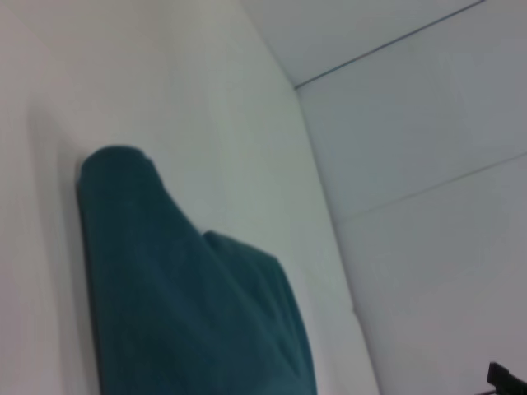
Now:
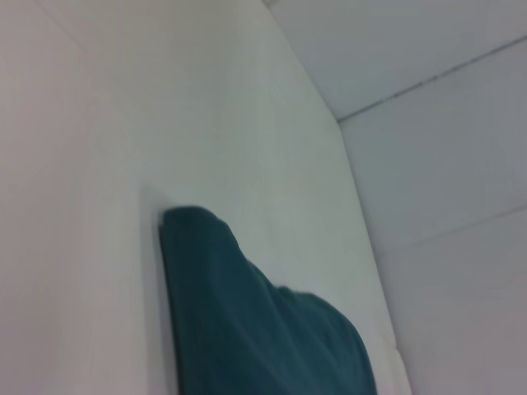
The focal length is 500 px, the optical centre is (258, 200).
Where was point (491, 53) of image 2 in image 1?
[444, 18]
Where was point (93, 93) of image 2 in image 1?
[16, 51]
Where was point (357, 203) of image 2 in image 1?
[315, 171]
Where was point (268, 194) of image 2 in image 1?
[220, 161]
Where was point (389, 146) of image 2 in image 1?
[345, 113]
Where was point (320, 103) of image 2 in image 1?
[277, 69]
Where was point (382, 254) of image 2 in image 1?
[339, 220]
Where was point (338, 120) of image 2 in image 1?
[295, 87]
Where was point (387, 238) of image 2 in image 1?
[344, 204]
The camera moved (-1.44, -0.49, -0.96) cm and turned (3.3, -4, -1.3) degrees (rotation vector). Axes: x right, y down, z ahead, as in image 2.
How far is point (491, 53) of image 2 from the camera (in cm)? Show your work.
In image 1: (444, 18)
Lens distortion: small
Corrected for the turn = (444, 18) rotated by (-3.3, 4, 1.3) degrees = (485, 50)
Parallax in x = 485 - 491 = -6 px, too small to triangulate
Estimated depth ~ 104.3 cm
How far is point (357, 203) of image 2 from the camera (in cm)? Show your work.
In image 1: (315, 171)
Lens distortion: small
Corrected for the turn = (315, 171) rotated by (-3.3, 4, 1.3) degrees = (351, 201)
Parallax in x = 351 - 357 = -6 px, too small to triangulate
Estimated depth ~ 107.5 cm
